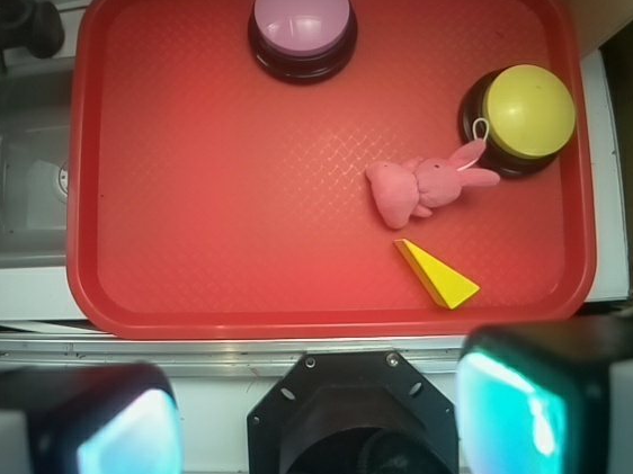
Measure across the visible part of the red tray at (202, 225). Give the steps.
True size ≈ 41.7 cm
Edge pixels: (70, 158), (588, 158)
Size in the image = 588 − 70 = 518 px
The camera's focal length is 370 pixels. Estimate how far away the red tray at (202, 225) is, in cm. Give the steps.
Depth = focal length × true size ÷ size in the image = 370 × 41.7 ÷ 518 = 29.8 cm
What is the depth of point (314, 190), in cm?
29.5
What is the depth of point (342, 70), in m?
0.301
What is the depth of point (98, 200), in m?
0.293
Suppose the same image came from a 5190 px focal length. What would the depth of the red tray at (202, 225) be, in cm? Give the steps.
Depth = focal length × true size ÷ size in the image = 5190 × 41.7 ÷ 518 = 417.8 cm
